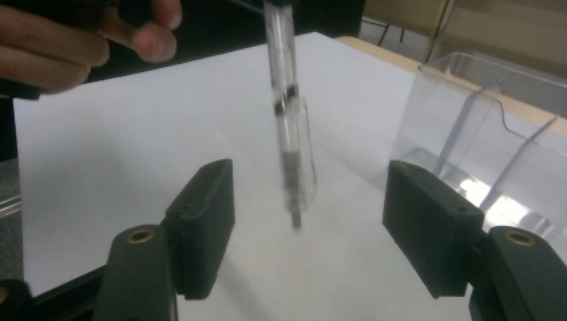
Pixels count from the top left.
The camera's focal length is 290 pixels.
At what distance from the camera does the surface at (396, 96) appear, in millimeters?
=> 390 millimeters
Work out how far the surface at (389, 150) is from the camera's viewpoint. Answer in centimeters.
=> 30.4 centimeters
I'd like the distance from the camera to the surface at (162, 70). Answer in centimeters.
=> 44.0 centimeters
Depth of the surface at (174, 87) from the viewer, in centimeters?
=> 40.0 centimeters
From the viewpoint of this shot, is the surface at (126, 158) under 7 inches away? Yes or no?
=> no
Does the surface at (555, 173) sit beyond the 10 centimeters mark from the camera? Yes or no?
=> yes
